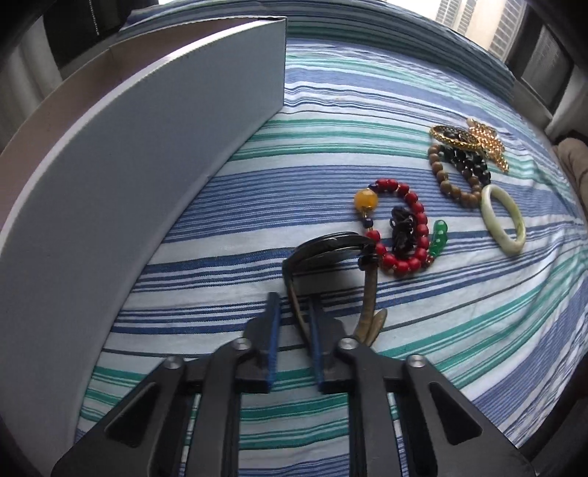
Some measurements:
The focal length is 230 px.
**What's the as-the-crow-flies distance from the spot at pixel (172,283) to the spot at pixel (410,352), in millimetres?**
155 mm.

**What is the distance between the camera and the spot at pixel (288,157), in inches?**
6.8 in.

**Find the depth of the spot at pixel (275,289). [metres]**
0.130 m.

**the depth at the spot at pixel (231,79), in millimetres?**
117 mm.

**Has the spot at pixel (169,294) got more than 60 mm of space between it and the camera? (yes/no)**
Yes.

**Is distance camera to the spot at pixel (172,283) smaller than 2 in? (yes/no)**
No.

